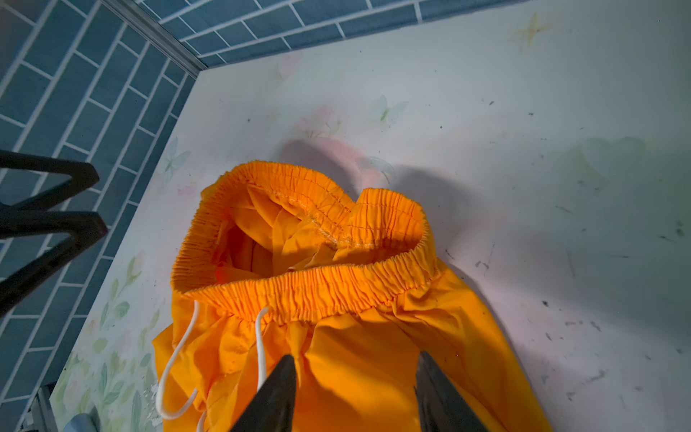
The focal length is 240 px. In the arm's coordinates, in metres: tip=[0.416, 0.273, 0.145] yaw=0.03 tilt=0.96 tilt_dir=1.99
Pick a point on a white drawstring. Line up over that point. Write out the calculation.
White drawstring: pixel (260, 344)
Going straight down, the gripper lands at: (417, 346)
Offset right in the image ≈ -0.110 m
Offset up in the image ≈ 0.002 m
Image right, in the arm's axes = (cos(yaw), sin(yaw)) = (cos(0.03), sin(0.03)) = (1.000, 0.030)
Image up, in the arm's axes = (-sin(yaw), cos(yaw)) = (-0.030, 1.000)
Move = offset right × image right + offset up × image up = -0.110 × (1.000, 0.030) + 0.002 × (-0.030, 1.000) = (-0.110, -0.001) m
Target = tip + move = (0.416, 0.273) + (-0.110, -0.001) = (0.306, 0.272) m
Length of the move = √((-0.110)² + (-0.001)²) = 0.110 m
Lined up before the move (within 0.02 m)? 0.110 ≥ 0.02, so no
